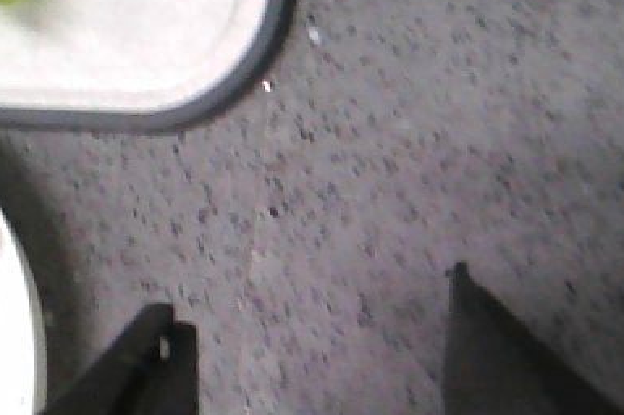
Right now, the plate at (x=5, y=381) is six inches from the gripper tips.
